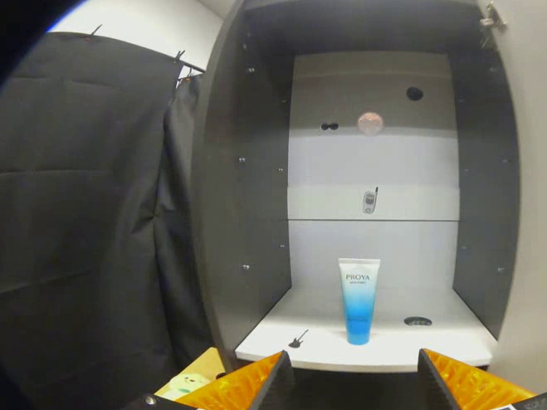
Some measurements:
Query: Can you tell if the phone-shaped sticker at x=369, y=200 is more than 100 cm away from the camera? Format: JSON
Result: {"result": false}
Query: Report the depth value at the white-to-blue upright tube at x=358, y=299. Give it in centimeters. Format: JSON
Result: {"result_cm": 28.2}
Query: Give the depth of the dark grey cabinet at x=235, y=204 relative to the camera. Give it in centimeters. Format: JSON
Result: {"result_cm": 34.5}
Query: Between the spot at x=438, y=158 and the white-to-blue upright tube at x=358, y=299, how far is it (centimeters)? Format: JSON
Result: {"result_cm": 34.5}
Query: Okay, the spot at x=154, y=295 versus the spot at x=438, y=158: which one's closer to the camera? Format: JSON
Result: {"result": "spot at x=438, y=158"}
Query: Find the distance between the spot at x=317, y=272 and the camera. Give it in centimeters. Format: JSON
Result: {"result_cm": 50.1}
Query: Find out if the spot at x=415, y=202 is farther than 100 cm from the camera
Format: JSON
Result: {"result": false}
